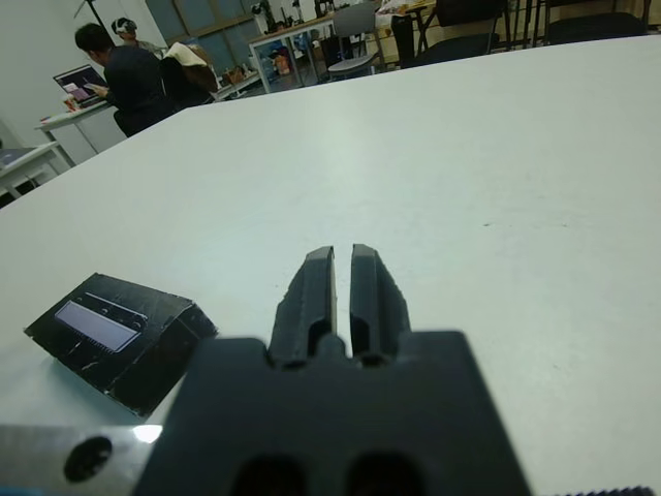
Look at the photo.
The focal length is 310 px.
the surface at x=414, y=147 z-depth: 300 mm
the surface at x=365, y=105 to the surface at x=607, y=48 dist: 311 mm
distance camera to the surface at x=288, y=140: 419 mm
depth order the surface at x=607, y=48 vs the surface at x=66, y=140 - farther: The surface at x=66, y=140
